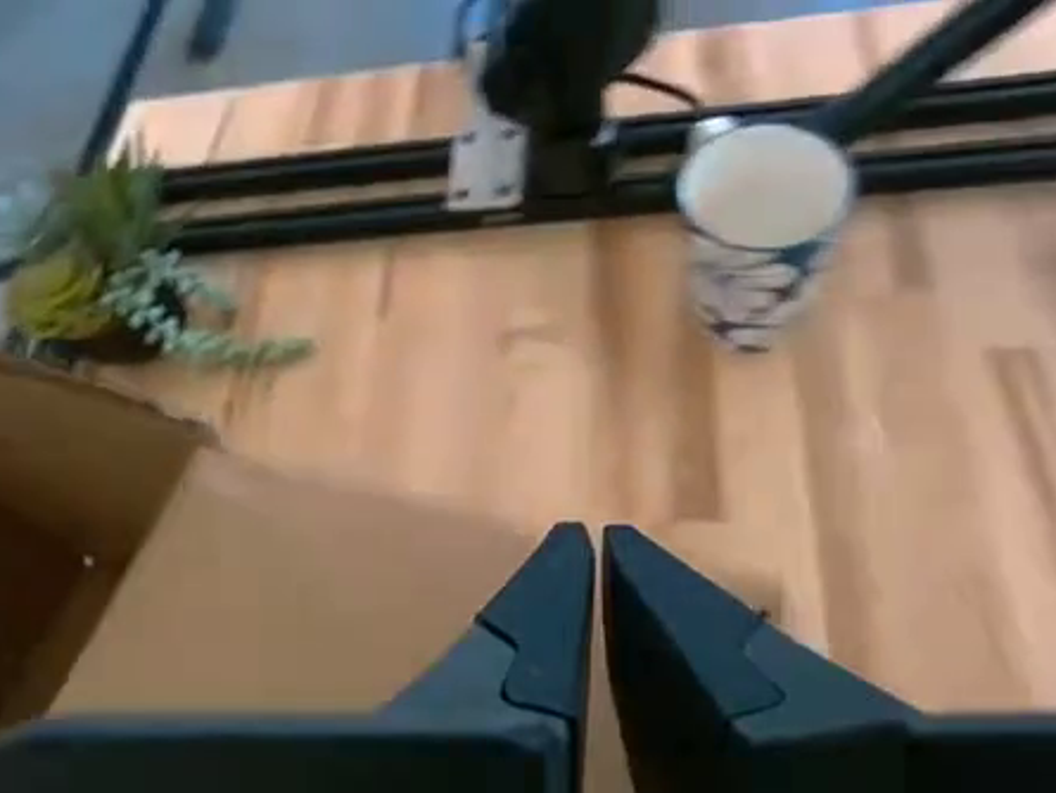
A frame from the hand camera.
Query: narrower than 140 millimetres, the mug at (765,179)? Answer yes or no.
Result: yes
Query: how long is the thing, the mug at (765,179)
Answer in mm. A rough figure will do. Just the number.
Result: 112
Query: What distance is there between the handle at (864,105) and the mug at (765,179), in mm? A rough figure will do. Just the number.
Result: 109
